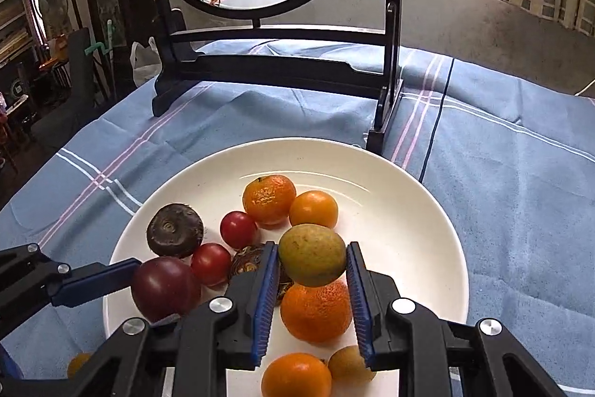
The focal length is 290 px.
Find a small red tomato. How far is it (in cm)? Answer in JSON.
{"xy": [238, 229], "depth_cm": 20.5}
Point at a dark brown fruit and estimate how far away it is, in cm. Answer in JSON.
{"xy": [174, 229], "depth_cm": 18.4}
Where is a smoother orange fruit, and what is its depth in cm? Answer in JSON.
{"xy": [296, 384], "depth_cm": 11.9}
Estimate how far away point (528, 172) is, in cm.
25.9
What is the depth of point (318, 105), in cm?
38.3
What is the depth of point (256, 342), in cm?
6.9
